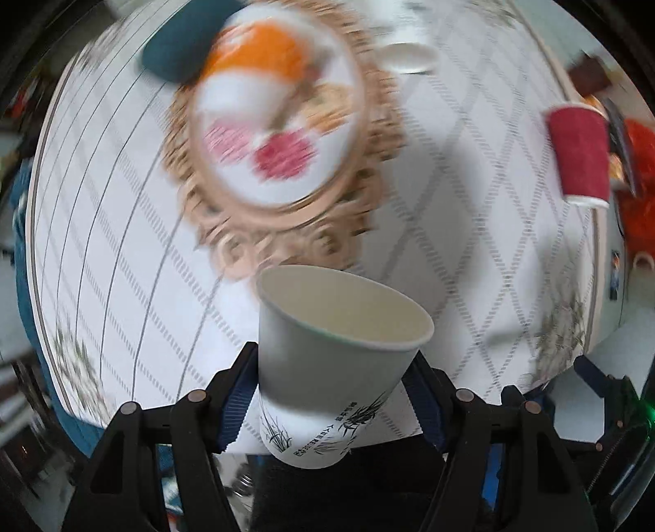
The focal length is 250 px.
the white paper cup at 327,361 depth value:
3 inches.
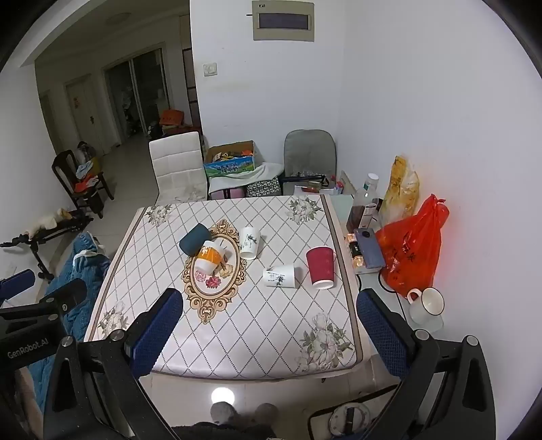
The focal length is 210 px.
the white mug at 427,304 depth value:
18 inches.
